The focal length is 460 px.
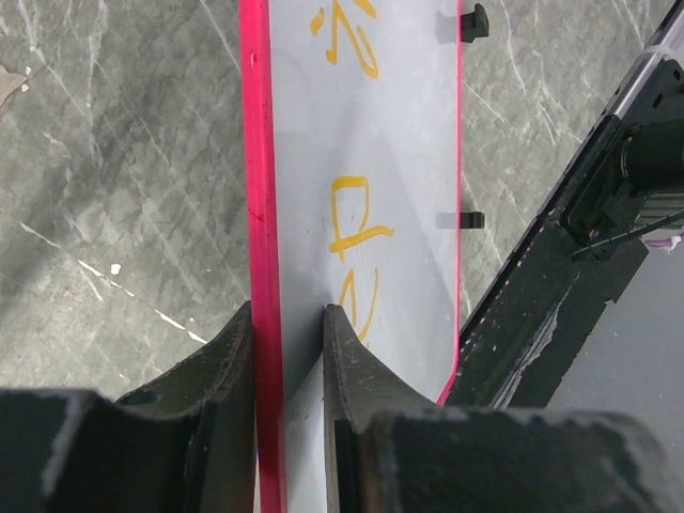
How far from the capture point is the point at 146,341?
306mm

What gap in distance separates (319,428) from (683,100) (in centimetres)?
51.2

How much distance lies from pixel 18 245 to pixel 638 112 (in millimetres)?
524

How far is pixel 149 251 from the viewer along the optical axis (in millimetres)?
301

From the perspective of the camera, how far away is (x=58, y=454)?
0.033 m

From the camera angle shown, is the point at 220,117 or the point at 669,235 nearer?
the point at 220,117

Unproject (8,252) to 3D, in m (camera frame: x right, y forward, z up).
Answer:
(-0.205, 0.270, 0.002)

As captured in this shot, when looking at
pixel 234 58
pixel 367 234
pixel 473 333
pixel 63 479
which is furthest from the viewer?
pixel 473 333

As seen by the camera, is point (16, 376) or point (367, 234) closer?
point (367, 234)

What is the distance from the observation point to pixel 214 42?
11.99 inches

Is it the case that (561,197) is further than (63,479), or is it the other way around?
(561,197)

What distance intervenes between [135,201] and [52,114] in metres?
0.070

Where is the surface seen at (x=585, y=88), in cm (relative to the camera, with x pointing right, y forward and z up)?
(22.2, 43.3, 15.4)

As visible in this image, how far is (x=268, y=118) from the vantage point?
11.3cm

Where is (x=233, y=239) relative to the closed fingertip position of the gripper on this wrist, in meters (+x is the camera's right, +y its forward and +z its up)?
(-0.062, 0.173, 0.030)

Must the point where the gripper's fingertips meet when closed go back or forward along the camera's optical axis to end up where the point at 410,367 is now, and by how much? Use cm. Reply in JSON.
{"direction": "forward", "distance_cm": 9.9}

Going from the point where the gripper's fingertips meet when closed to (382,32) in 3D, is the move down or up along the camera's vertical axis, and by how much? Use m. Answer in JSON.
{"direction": "up", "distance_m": 0.111}

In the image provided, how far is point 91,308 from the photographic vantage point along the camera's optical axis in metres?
0.291

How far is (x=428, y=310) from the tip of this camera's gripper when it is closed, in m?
0.145

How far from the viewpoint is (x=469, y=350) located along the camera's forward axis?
407 millimetres

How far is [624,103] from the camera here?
0.444 metres

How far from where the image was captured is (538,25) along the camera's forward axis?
15.99 inches

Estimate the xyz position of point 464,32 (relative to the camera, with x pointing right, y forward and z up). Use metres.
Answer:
(0.093, 0.357, 0.171)

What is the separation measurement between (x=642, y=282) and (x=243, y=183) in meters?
0.414

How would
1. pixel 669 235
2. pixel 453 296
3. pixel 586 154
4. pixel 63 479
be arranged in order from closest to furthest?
pixel 63 479 < pixel 453 296 < pixel 586 154 < pixel 669 235

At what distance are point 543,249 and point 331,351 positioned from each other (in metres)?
0.373

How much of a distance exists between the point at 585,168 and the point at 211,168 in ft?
1.100
